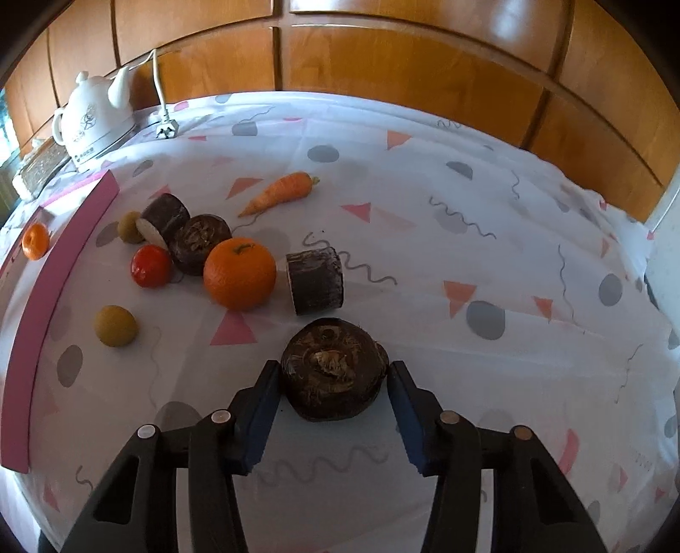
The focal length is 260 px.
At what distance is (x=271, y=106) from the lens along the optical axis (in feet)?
0.946

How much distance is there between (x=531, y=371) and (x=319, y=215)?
0.604 feet

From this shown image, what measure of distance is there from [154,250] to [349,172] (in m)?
0.171

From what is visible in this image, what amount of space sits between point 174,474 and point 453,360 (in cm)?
14.0

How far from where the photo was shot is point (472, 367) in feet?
0.425

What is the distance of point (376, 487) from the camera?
9.5 centimetres

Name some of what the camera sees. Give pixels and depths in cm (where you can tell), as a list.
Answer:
- dark brown root chunk (334,374): 10.1 cm
- carrot (280,197): 18.5 cm
- tray wall (63,264)
- red fruit (151,265): 12.7 cm

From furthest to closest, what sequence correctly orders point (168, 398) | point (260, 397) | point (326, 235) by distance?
point (326, 235) > point (168, 398) > point (260, 397)

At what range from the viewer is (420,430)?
71 mm

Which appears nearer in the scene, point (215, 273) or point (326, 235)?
point (215, 273)

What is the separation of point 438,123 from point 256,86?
0.279 metres

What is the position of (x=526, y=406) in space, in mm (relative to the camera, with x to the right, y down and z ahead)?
(115, 65, 115)

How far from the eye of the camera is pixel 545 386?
0.121 meters

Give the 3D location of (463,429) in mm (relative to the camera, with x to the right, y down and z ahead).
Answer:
(40, 41, 67)

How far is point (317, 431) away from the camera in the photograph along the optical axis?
109 mm

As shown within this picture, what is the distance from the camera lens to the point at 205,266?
0.122m

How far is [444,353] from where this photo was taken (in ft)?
0.440

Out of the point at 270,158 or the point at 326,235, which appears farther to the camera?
the point at 270,158
